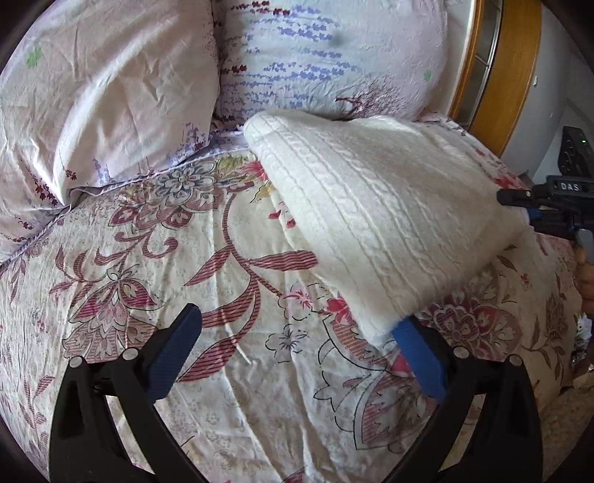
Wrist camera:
Between the point at 252,314 and the pillows located at 326,63, which is at greater depth? The pillows located at 326,63
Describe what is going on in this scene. A piece of cream cable-knit fabric lies on a surface covered with a floral sheet, with pillows behind it. Black gripper jaws with blue pads reach in from the bottom, and one of them is at the fabric's near corner. Another black device, with a hand beside it, is at the fabric's right side.
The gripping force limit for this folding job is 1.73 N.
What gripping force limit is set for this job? The gripping force limit is 1.73 N.
What distance separates the point at 377,404 from the camera? 9.9 centimeters
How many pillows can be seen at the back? Two pillows can be seen at the back.
What's the camera depth reading for the point at 254,336? 12.0 centimeters
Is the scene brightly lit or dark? The scene is well lit, with soft light that leaves the fabric patterns easy to see.
From the camera, how far is the floral bed located at 148,260? 14.9 centimeters
